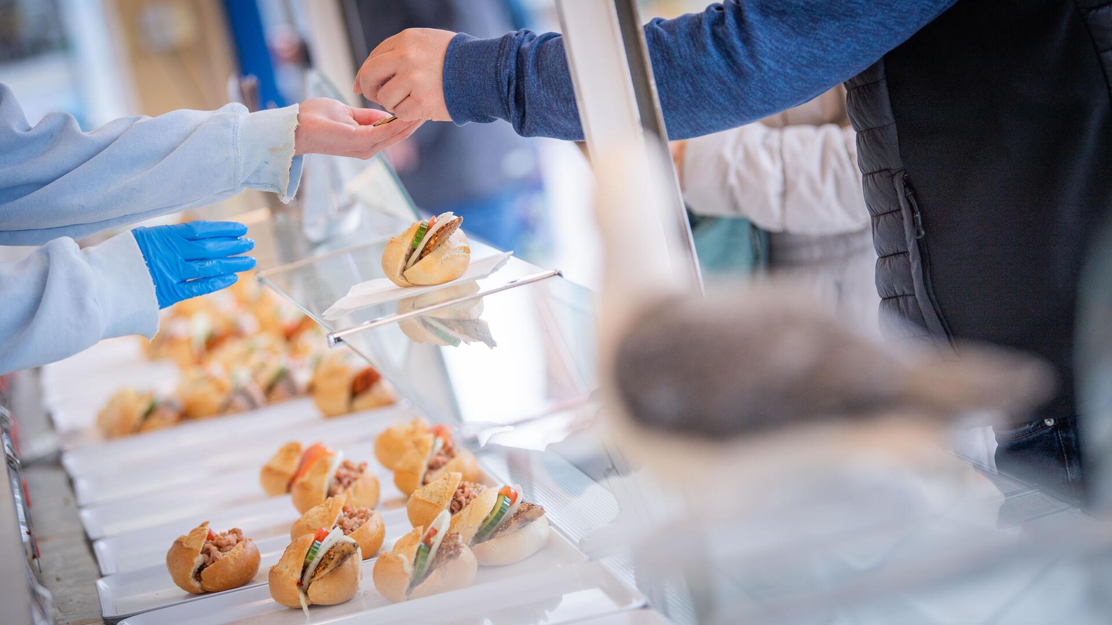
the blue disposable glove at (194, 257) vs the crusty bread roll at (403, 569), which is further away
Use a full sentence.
Comparing the crusty bread roll at (403, 569) and the blue disposable glove at (194, 257), the more distant object is the blue disposable glove.
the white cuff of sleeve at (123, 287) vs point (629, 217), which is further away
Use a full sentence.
Comparing point (629, 217) and the white cuff of sleeve at (123, 287), the more distant object is the white cuff of sleeve at (123, 287).
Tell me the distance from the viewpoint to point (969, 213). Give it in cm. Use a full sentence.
The estimated depth of point (969, 213) from the camera is 124 cm.
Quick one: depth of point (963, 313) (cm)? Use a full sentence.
The camera is separated from point (963, 313) by 127 cm.
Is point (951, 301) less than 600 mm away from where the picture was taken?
Nope.
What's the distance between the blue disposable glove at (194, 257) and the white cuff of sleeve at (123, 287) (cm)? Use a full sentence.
Measured in 3D, the distance from the blue disposable glove at (194, 257) to the white cuff of sleeve at (123, 287) is 15 cm.
